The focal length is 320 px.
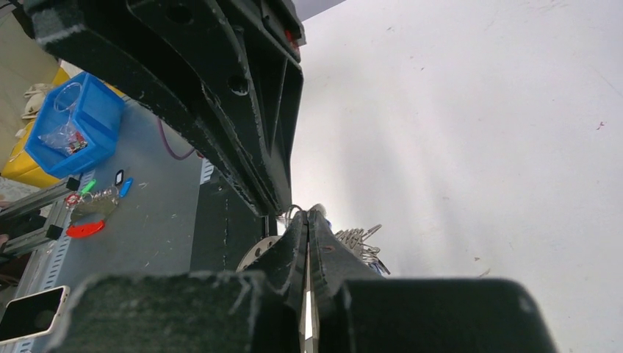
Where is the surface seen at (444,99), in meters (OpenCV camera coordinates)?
(0.190, -0.115, 0.451)

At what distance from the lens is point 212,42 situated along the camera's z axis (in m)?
0.104

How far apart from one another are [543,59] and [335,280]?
0.498 metres

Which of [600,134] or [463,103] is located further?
[463,103]

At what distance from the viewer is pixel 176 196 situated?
1.924 ft

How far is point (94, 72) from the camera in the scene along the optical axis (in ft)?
0.362

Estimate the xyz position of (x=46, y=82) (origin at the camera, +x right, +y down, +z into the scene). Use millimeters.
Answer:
(-2072, -753, 2452)

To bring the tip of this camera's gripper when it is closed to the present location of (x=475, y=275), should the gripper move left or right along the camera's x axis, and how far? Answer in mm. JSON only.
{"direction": "right", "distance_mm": 171}

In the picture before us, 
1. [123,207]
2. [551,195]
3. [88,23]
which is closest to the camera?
[88,23]

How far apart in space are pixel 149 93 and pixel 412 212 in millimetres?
333

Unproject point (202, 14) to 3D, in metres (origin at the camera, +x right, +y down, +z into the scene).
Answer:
(-0.033, -0.050, 0.095)

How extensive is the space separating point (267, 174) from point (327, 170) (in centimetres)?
31.9

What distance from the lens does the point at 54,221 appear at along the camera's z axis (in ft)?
2.351

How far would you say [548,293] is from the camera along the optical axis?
0.969 feet

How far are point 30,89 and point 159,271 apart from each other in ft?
8.759

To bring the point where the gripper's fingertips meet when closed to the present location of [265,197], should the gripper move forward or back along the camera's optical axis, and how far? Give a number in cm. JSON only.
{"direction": "forward", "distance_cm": 2.0}

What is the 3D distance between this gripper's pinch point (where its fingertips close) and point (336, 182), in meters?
0.309

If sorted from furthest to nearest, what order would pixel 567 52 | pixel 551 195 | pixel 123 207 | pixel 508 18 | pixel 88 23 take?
pixel 123 207
pixel 508 18
pixel 567 52
pixel 551 195
pixel 88 23

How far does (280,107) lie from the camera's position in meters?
0.175

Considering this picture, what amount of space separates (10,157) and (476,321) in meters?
2.943

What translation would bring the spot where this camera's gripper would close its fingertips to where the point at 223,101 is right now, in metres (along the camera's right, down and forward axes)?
(-0.034, -0.049, -0.024)

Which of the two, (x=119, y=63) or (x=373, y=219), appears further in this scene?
(x=373, y=219)

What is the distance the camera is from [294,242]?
10.1 centimetres

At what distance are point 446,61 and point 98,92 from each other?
0.802 meters

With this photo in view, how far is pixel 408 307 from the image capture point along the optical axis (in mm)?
31

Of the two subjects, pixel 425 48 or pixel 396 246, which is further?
pixel 425 48

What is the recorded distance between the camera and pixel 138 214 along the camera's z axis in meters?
0.605
